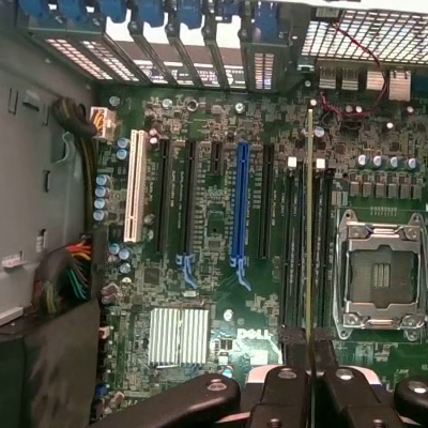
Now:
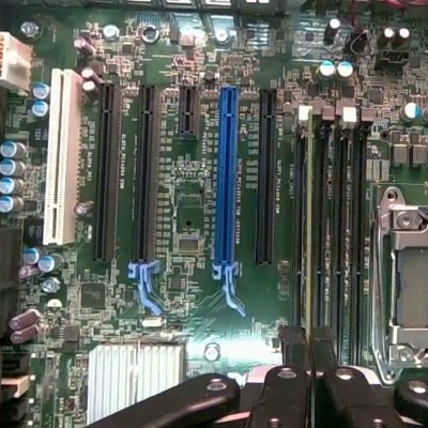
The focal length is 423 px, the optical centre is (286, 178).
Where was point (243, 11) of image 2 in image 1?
[253, 91]
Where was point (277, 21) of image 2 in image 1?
[276, 98]
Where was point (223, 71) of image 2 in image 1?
[239, 130]
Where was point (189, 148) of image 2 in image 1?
[216, 181]
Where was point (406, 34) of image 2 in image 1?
[360, 110]
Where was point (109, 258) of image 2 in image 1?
[163, 252]
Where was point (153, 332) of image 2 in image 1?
[190, 300]
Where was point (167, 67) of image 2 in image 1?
[203, 127]
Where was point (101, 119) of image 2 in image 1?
[160, 162]
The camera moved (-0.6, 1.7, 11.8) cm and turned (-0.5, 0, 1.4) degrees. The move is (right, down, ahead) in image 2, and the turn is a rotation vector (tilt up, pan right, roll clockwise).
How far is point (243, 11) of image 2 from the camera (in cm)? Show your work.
Same point in image 1: (253, 91)
Lens distortion: small
Corrected for the turn = (253, 91) rotated by (0.5, 0, -1.4) degrees = (251, 88)
Parallax in y = 88 − 11 = 77 px
Pixels from centre = 88 − 178 = -90 px
Depth = (focal length × move down − pixels from centre × move ahead) / parallax = (423 × 1.7 − (-90) × 11.8) / 77 = (719.1 − (-1062)) / 77 = 1781.1 / 77 = 23.1 cm
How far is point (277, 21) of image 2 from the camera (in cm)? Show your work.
Same point in image 1: (276, 98)
Lens distortion: small
Corrected for the turn = (276, 98) rotated by (0.5, 0, -1.4) degrees = (274, 94)
Parallax in y = 94 − 21 = 73 px
Pixels from centre = 94 − 178 = -84 px
Depth = (focal length × move down − pixels from centre × move ahead) / parallax = (423 × 1.7 − (-84) × 11.8) / 73 = (719.1 − (-991.2)) / 73 = 1710.3 / 73 = 23.4 cm
